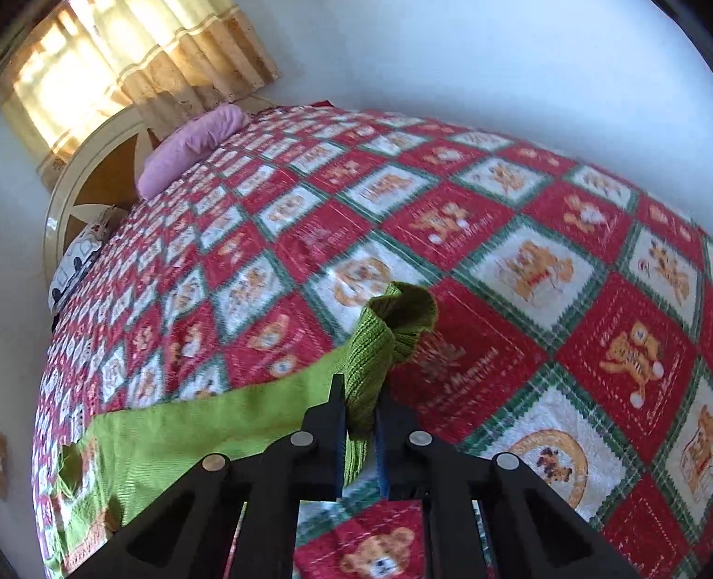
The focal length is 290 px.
Q: Estimate depth: the spot at pixel (579, 269).
A: 15.9 centimeters
Q: Distance of the spot at pixel (240, 239) relative to the spot at pixel (452, 84)?
A: 126.2 centimeters
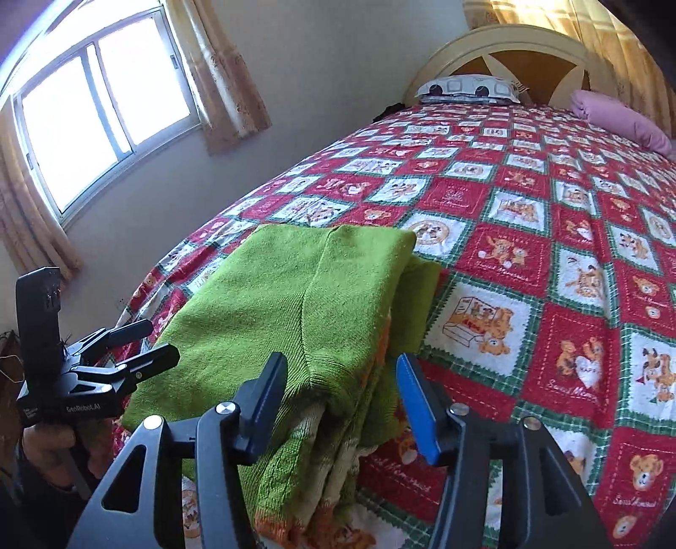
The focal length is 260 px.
Q: Estimate depth: the spot at pixel (476, 295).
A: 20.3 centimeters
Q: Distance of the spot at pixel (511, 237) relative to the spot at pixel (213, 351)?
A: 31.2 centimeters
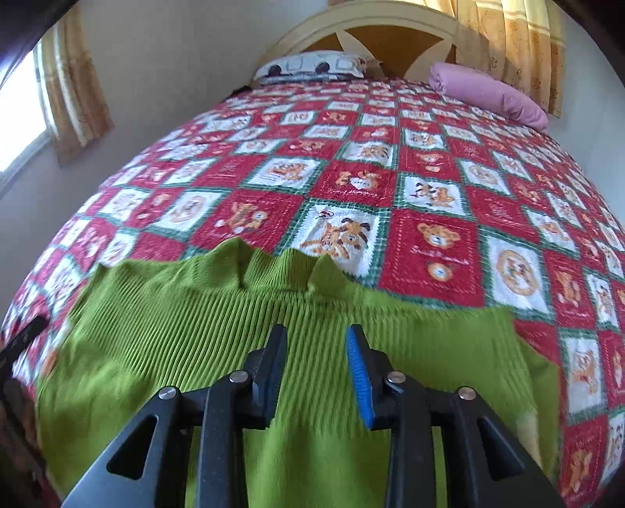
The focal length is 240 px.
Q: Estimate depth: the spot at pixel (305, 230).
A: 22.3 centimeters
Q: Distance of the spot at pixel (305, 230) relative to the spot at pixel (160, 158)?
A: 47.8 centimeters
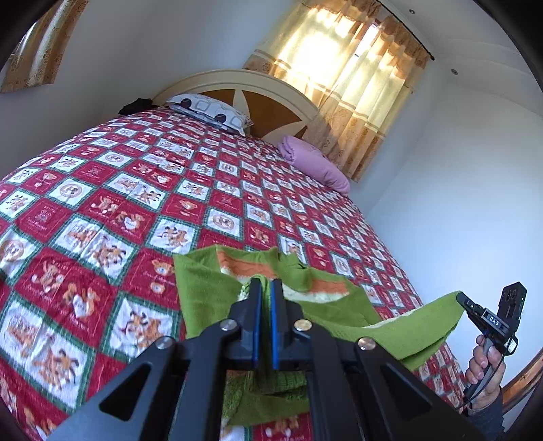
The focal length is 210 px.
Q: Estimate depth: the spot at pixel (345, 92).
A: 145.2 centimeters
Q: Distance of the spot at pixel (377, 193) relative to the spot at pixel (345, 92)?
A: 126.0 centimeters
